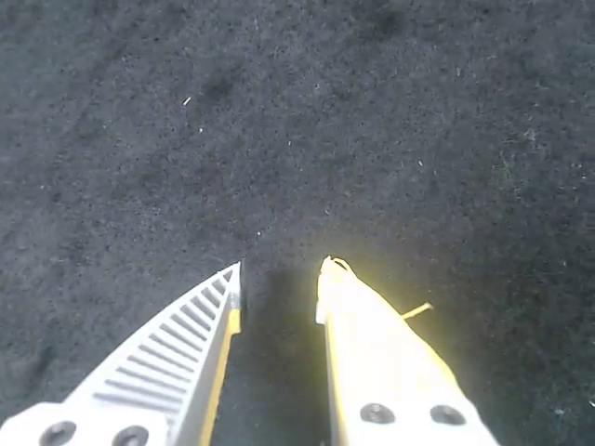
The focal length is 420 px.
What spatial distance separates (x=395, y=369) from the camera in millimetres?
83

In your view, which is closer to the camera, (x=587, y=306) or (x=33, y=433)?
(x=33, y=433)

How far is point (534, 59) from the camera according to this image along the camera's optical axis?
13.8 cm

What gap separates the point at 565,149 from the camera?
0.136 metres

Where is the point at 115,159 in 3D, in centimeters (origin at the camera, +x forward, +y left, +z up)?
(13.8, 5.6, 1.9)

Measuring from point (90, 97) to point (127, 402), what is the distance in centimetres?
10.2

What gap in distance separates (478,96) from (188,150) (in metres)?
0.096

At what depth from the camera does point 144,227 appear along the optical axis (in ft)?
0.447

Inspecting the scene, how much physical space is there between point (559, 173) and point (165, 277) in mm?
130

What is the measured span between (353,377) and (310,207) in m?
0.064

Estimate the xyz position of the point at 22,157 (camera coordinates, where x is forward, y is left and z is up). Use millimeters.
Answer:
(138, 86, 19)

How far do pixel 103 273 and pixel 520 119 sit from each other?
5.60 inches

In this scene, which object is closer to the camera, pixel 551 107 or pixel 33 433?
pixel 33 433

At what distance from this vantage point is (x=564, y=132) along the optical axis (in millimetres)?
136

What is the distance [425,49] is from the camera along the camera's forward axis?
0.454ft

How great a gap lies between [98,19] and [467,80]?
12.3cm

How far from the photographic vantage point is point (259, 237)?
136 millimetres

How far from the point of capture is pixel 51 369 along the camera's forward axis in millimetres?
133

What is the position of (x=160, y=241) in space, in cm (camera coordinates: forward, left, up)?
(13.6, 4.1, -0.8)

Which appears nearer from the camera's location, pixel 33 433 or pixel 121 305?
pixel 33 433

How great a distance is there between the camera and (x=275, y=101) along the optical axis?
0.454ft
